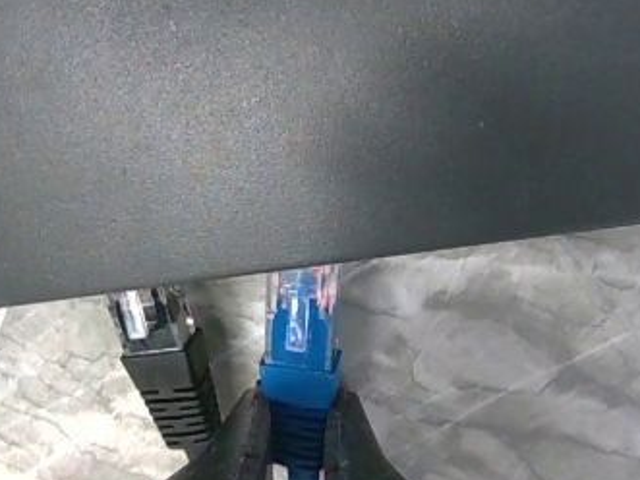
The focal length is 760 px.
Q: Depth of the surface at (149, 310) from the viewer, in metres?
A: 0.130m.
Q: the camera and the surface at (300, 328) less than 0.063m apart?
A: Nope.
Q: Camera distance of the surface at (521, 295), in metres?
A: 0.134m.
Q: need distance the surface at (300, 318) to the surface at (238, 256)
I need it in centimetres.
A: 2.3cm.
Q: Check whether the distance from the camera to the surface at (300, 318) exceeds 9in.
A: Nope.
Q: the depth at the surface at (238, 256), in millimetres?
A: 115mm.
